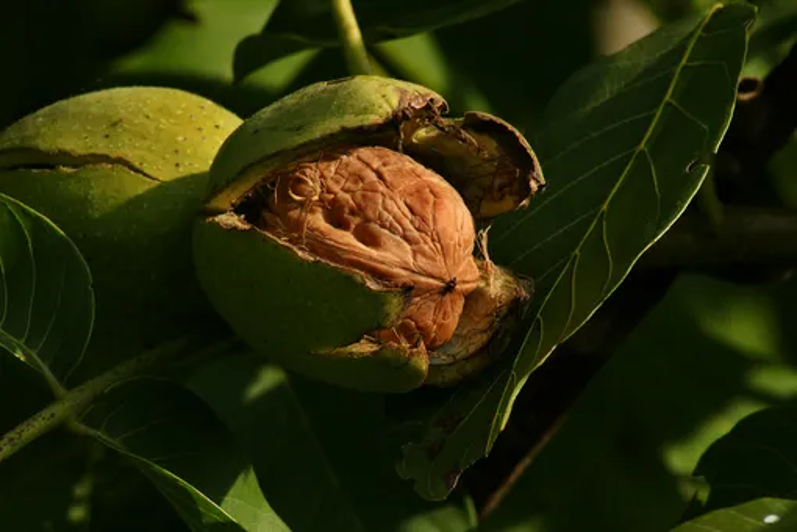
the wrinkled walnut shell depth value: 34 cm
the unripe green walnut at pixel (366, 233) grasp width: 5 cm
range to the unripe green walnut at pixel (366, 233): 34 cm
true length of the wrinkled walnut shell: 4 cm
